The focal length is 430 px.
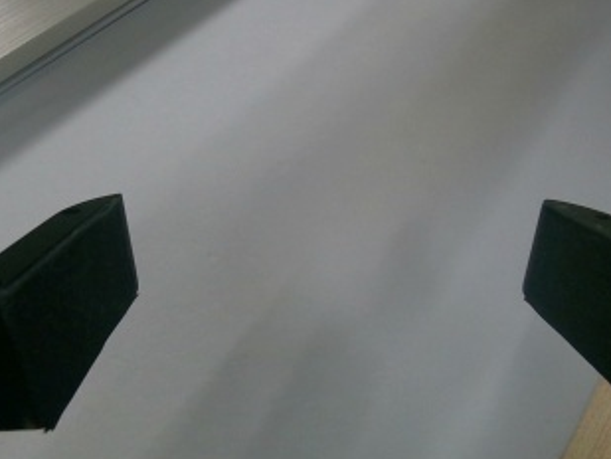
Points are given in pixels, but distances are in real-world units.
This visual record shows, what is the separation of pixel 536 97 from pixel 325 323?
0.142 metres

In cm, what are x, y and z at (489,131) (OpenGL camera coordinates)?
(7.8, 4.2, -18.3)

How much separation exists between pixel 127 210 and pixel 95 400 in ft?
0.231

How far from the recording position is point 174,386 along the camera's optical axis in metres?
0.132

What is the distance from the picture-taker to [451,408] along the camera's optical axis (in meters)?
0.127

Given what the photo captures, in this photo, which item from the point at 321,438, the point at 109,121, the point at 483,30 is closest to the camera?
the point at 321,438

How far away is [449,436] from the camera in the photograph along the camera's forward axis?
0.404ft

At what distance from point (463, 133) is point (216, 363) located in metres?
0.135

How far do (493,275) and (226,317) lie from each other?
0.303 feet

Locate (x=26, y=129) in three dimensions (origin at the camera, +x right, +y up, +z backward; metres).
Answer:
(-0.127, 0.045, -0.190)

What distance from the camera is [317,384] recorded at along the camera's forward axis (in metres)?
0.131

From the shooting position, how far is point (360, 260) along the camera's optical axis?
0.153 metres

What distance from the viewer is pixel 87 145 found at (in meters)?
0.184

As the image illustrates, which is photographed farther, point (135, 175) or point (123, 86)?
point (123, 86)

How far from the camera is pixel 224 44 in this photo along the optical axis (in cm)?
21.6

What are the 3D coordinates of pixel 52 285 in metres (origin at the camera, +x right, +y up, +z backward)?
(-0.042, -0.009, -0.070)

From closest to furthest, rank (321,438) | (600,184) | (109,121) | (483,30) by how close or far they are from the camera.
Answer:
(321,438)
(600,184)
(109,121)
(483,30)

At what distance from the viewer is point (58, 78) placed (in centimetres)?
20.7

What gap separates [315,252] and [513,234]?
0.073 m

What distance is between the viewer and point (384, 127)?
186mm

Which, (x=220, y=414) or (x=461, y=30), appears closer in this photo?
(x=220, y=414)

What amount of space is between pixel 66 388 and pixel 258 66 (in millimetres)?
173
